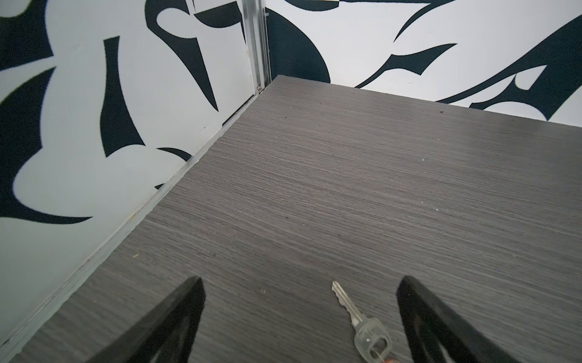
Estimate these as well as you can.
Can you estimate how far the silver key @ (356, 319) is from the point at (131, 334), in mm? Just about 142 millimeters.
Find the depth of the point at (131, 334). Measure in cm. The depth is 6.1 centimeters.
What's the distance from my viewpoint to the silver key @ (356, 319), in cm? The silver key @ (356, 319) sits about 15.1 centimeters away.
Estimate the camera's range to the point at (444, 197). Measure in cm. Roughly 22.7 centimeters.
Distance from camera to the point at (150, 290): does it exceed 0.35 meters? no
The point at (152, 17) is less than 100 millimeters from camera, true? no
